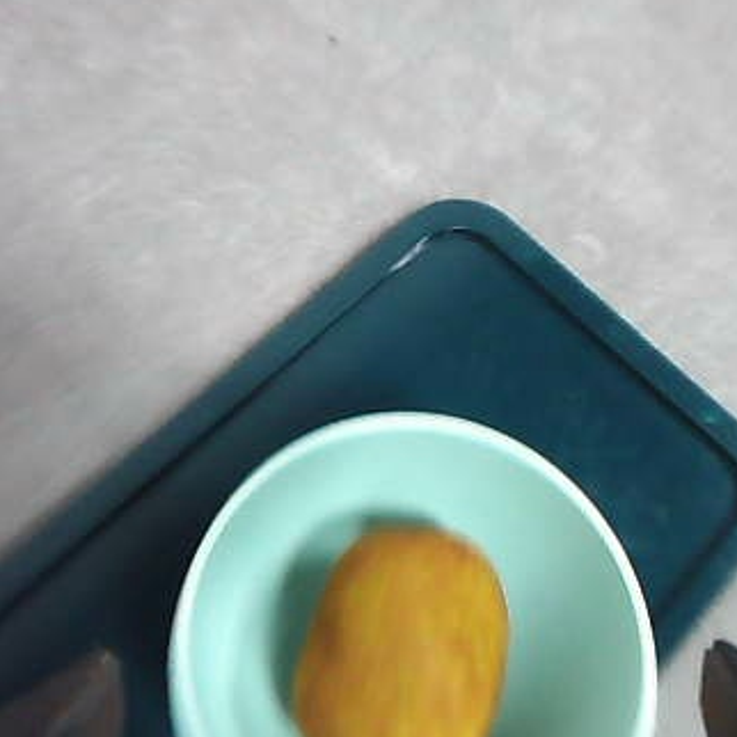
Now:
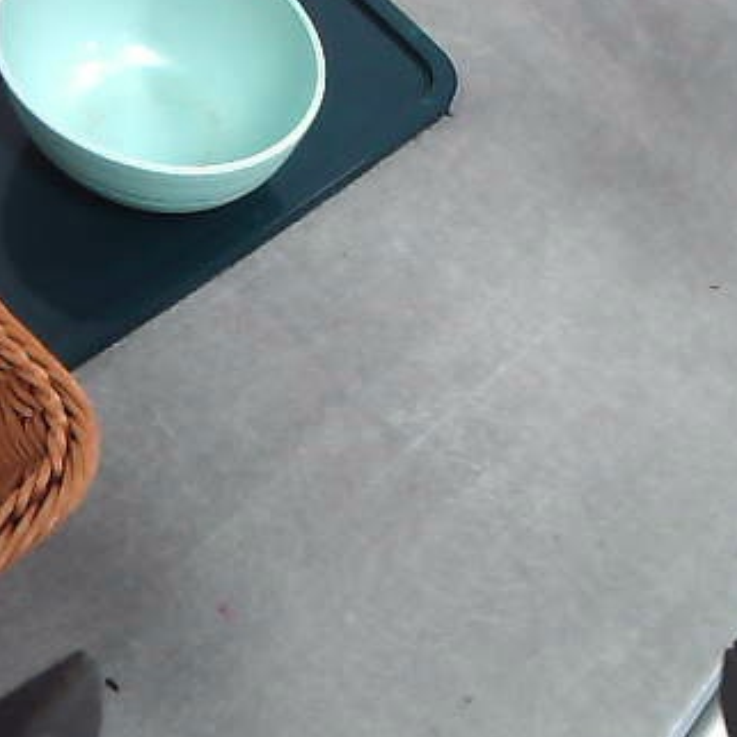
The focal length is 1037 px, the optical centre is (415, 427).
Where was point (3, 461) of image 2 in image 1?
out of view
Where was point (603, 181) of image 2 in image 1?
out of view
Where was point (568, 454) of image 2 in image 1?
out of view
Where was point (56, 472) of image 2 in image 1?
out of view
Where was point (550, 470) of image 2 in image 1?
out of view
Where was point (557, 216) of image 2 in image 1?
out of view
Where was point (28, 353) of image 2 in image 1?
out of view
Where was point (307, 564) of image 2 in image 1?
out of view
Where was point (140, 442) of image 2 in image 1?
out of view
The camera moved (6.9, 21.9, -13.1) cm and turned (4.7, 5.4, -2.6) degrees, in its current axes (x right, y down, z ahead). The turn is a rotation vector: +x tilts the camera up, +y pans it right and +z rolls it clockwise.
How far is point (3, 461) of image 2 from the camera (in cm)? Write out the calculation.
In image 1: out of view, so can't triangulate
Depth by eye ≈ 32.3 cm
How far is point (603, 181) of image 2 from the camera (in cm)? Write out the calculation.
In image 1: out of view, so can't triangulate
Depth by eye ≈ 50.4 cm
